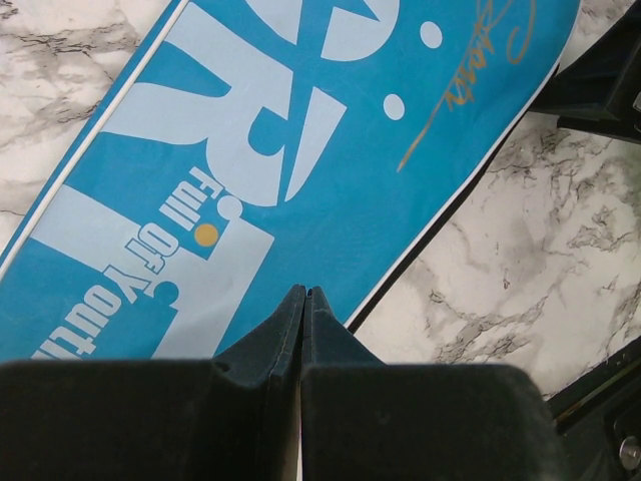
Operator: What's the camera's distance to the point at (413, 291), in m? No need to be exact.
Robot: 0.28 meters
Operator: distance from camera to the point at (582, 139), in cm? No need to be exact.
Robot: 35 centimeters
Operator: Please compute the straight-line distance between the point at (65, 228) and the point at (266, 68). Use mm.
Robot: 135 millimeters
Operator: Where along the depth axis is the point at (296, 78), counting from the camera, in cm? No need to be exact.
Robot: 22 centimeters
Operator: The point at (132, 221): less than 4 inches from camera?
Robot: no
